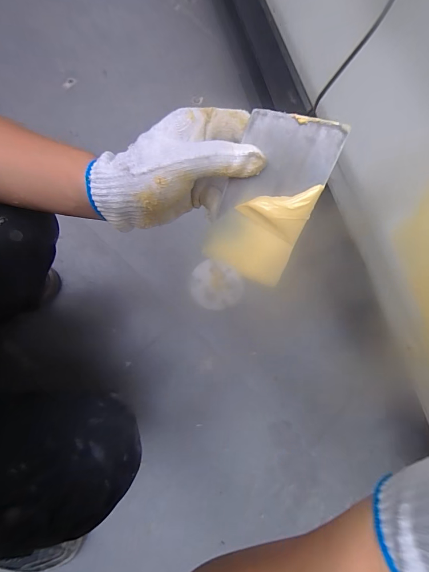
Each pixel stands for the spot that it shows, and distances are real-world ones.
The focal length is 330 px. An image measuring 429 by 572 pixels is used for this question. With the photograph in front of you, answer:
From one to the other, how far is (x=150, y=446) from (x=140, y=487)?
0.077 metres

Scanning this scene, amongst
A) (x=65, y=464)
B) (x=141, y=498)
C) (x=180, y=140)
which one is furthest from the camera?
(x=141, y=498)

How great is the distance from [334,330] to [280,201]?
0.549 meters

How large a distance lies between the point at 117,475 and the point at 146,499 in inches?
14.56

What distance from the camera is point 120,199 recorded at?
27.7 centimetres

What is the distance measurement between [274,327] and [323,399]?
0.187 meters

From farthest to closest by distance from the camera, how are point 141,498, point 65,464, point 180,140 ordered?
1. point 141,498
2. point 65,464
3. point 180,140

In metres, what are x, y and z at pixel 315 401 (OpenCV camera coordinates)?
(0.219, 0.252, 0.723)

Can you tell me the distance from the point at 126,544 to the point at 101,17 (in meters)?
1.308

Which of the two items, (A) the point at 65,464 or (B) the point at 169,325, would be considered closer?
(A) the point at 65,464

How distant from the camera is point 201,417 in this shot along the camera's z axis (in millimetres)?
724

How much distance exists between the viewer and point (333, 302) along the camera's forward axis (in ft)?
2.460

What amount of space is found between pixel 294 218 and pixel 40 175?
0.227 meters

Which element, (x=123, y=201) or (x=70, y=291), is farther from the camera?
(x=70, y=291)

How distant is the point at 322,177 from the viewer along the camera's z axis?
0.260 m

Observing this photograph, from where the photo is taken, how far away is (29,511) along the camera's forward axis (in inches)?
12.80

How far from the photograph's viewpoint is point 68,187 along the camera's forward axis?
29.5 cm

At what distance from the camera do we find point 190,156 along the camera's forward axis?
247 millimetres

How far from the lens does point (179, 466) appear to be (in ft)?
2.285

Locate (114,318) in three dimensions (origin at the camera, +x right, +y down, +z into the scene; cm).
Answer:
(-22.0, 7.2, 73.0)

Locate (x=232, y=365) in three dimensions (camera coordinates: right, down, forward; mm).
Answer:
(40, 176, 740)

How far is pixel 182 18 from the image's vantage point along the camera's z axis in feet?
3.245

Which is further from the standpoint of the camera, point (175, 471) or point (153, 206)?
point (175, 471)
